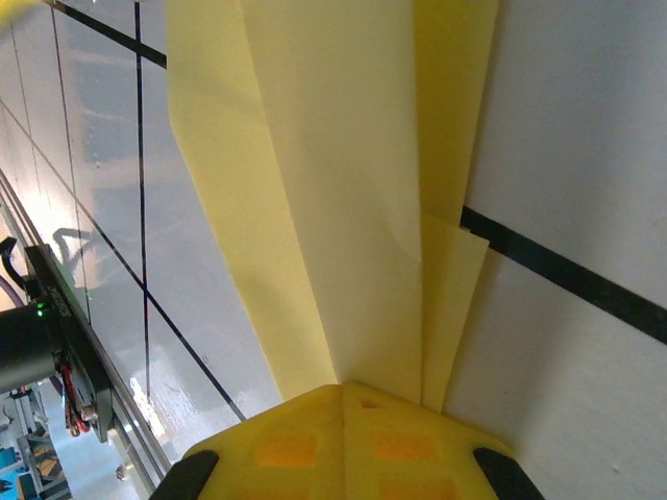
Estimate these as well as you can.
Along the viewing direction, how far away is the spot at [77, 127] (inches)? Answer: 8 in
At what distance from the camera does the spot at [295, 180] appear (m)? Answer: 0.09 m
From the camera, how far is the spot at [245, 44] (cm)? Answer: 9 cm
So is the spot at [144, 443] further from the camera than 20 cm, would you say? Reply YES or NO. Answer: YES
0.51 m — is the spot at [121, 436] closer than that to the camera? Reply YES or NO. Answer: YES
